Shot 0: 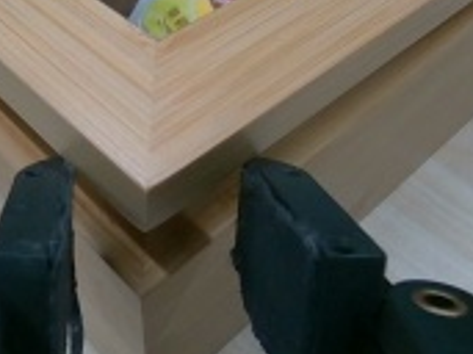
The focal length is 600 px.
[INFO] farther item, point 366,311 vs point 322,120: point 322,120
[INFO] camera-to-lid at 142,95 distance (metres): 0.090
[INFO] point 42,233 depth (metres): 0.070
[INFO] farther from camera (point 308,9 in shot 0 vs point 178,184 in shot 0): point 308,9 in shot 0
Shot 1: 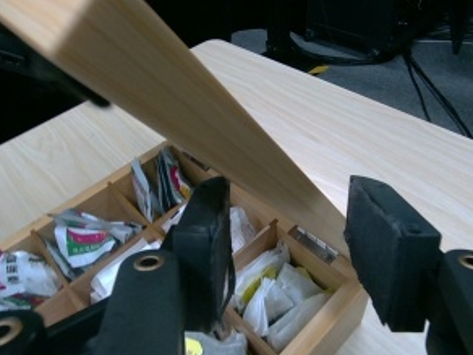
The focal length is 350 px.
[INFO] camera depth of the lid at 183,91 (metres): 0.060
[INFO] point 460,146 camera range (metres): 0.391
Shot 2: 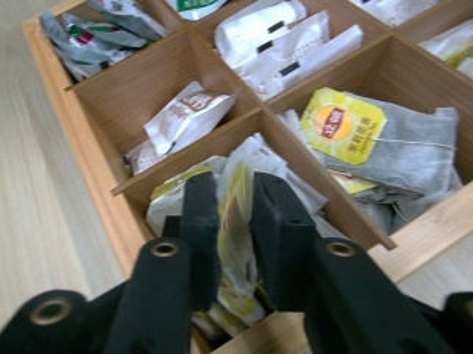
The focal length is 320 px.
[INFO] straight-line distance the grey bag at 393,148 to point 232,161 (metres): 0.068
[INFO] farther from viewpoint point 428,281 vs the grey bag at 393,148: point 428,281
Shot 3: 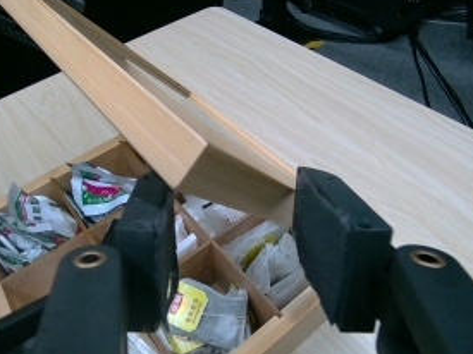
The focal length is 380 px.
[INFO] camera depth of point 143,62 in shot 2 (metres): 0.165
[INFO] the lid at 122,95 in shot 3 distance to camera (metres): 0.083
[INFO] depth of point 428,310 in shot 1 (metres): 0.068
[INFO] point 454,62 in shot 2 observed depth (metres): 0.159
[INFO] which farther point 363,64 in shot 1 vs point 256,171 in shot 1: point 363,64 in shot 1
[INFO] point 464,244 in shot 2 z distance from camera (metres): 0.178
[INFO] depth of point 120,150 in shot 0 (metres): 0.084
